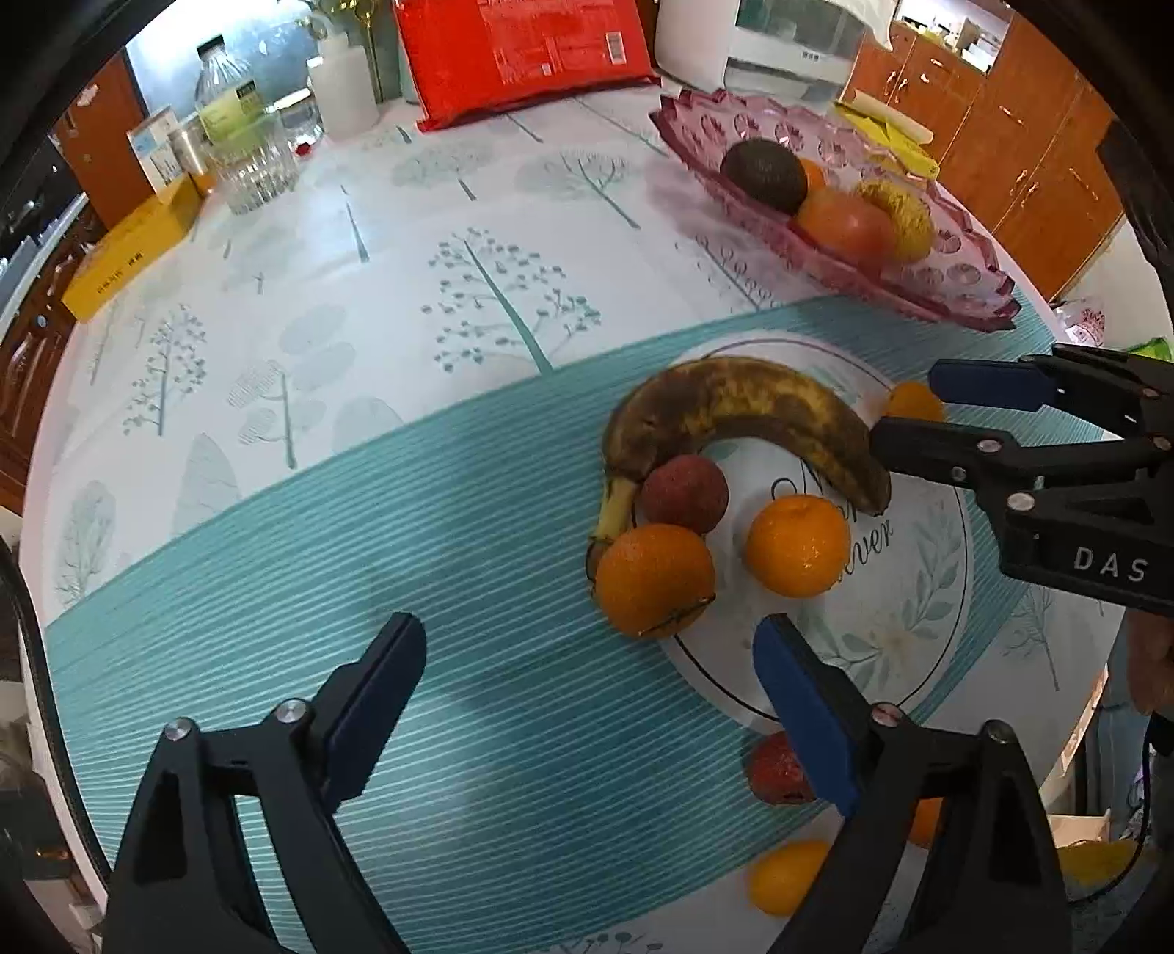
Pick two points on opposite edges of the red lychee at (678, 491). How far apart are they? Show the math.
Real size ≈ 3.3 cm
Endpoints: (641, 485), (729, 500)
Apparent size = sqrt((729 - 641)^2 + (500 - 485)^2) = 89 px
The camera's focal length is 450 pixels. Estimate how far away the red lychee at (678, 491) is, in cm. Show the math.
Depth = focal length * real size / apparent size = 450 * 3.3 / 89 = 16.7 cm
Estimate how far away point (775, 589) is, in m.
0.15
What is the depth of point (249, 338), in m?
0.21
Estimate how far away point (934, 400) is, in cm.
18.0
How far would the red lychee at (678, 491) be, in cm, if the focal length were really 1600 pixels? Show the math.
Depth = focal length * real size / apparent size = 1600 * 3.3 / 89 = 59.3 cm
